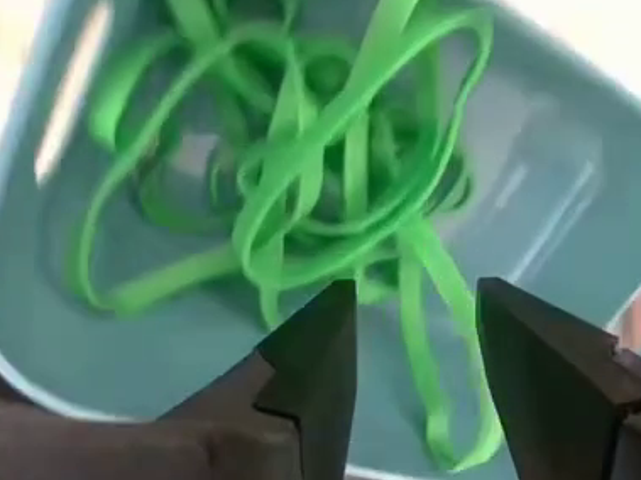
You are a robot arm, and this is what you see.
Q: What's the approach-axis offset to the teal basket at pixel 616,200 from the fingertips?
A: 6.0 cm
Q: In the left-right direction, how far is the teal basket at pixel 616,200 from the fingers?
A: 6.6 cm right
